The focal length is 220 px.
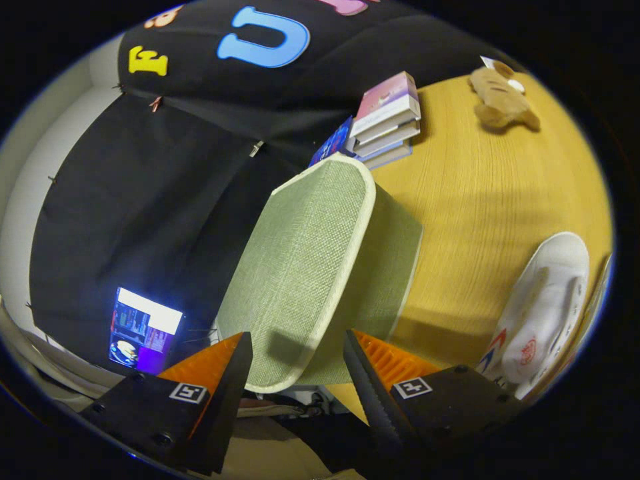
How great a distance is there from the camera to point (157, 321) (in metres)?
0.708

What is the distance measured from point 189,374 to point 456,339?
24.6cm

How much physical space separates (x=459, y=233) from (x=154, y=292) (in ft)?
3.997

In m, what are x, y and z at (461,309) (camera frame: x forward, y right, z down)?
(0.197, 0.161, 0.085)

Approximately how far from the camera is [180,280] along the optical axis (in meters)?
0.907

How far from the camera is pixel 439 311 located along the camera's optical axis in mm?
218

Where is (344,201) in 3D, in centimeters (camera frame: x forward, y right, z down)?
(16.6, 1.9, -3.4)

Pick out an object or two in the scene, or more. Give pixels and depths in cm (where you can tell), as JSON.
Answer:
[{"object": "white shoe", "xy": [539, 313]}, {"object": "wooden table", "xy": [486, 193]}, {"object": "brown plush toy", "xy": [503, 93]}, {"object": "lit screen", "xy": [143, 330], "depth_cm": 66.3}, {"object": "storage box", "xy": [393, 267], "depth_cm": 23.5}]

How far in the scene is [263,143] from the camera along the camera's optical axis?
3.154 ft

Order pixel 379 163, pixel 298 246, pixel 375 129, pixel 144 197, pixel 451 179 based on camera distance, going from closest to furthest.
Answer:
pixel 298 246 < pixel 451 179 < pixel 375 129 < pixel 379 163 < pixel 144 197

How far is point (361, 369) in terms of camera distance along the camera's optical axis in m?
0.095

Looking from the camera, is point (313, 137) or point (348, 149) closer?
point (348, 149)

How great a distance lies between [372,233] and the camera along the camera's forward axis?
8.08 inches

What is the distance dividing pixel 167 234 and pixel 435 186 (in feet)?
3.544

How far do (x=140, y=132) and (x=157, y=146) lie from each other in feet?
0.625

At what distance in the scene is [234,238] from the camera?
0.995 m

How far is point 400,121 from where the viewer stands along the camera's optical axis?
30.3cm

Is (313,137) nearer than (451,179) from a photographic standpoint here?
No
